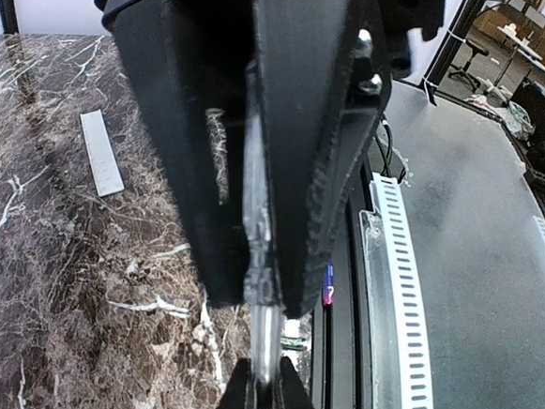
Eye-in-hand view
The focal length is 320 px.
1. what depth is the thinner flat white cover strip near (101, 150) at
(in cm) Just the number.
33.8
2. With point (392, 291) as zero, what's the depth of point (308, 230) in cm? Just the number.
-24.9
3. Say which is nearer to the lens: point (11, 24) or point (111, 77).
point (111, 77)
